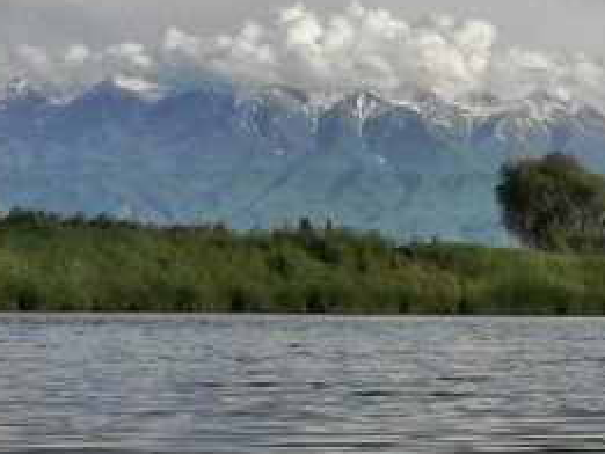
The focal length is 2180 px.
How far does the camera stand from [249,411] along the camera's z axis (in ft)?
76.6

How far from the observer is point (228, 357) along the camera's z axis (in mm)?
37928

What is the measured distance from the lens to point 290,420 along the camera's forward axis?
21942 millimetres

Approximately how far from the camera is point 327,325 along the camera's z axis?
62.4 meters

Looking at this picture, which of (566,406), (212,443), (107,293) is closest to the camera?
(212,443)

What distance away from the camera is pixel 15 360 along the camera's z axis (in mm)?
35754

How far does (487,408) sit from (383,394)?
2.89 meters

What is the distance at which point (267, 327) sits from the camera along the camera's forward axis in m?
58.8

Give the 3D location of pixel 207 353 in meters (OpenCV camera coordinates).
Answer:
(-1.73, 2.30, 39.83)

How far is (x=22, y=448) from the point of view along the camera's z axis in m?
18.0

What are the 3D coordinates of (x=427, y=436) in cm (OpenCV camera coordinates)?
(114, 191, 1977)

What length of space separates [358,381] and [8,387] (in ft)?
17.4

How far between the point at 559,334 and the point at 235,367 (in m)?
23.1

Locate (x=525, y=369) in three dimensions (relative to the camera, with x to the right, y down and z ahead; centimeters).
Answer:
(357, 229, 3483)

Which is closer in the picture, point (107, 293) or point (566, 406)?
point (566, 406)

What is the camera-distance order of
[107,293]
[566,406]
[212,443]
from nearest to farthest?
1. [212,443]
2. [566,406]
3. [107,293]

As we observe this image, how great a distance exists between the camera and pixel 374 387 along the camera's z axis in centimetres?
2861

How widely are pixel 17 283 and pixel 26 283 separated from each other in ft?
1.35

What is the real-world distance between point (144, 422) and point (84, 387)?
21.2 ft

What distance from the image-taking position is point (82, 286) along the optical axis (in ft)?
256

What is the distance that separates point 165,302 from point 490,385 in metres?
50.2
